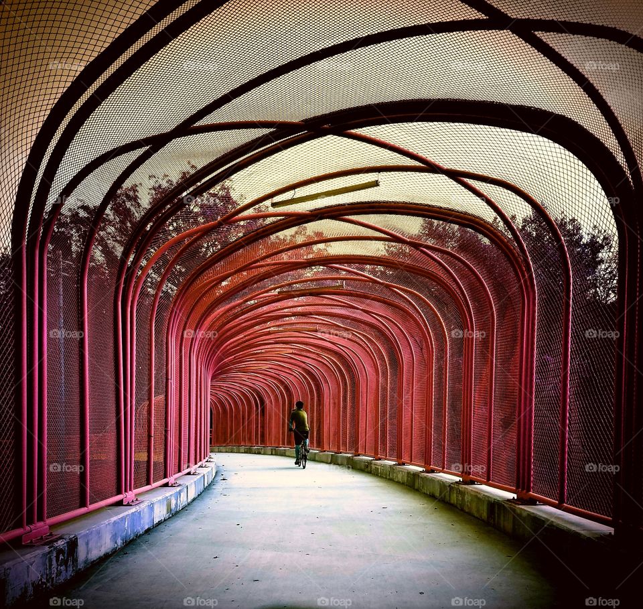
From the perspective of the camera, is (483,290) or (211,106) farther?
(483,290)

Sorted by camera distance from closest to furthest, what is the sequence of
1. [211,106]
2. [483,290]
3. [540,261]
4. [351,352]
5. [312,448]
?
[211,106]
[540,261]
[483,290]
[351,352]
[312,448]

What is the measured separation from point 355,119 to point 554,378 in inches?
155

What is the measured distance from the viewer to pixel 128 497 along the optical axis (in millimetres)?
8320

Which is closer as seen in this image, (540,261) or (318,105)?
(318,105)

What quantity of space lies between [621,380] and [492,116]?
2811 millimetres

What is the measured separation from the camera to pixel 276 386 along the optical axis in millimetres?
34219

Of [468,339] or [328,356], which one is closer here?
[468,339]

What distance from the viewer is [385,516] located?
1003cm

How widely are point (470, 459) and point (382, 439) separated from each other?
7.42 meters

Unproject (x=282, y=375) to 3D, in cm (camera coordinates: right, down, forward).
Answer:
(-187, 339, 3216)

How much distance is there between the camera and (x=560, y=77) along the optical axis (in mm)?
5902

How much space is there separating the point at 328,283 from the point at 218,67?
1080 centimetres

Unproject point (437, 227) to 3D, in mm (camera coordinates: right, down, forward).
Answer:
(1908, -1272, 11133)

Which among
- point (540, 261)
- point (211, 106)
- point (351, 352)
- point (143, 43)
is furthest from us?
point (351, 352)

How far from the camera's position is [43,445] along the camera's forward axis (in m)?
5.96

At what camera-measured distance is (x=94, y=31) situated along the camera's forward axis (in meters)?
4.99

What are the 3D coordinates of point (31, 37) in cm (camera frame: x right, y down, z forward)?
(-201, -186, 469)

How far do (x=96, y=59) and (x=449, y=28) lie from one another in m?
2.82

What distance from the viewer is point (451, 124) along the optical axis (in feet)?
24.3

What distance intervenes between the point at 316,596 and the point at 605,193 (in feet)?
14.6

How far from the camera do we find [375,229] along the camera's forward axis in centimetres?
1111

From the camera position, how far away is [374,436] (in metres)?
18.9
